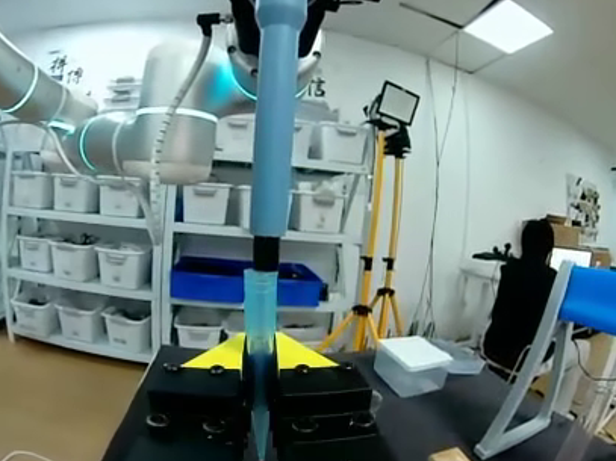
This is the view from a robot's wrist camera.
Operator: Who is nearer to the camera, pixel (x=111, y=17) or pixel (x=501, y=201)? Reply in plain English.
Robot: Should be pixel (x=111, y=17).
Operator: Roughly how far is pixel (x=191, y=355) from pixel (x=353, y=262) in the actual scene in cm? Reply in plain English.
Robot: roughly 190 cm
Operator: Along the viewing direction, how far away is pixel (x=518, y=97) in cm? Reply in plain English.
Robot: Its depth is about 286 cm.
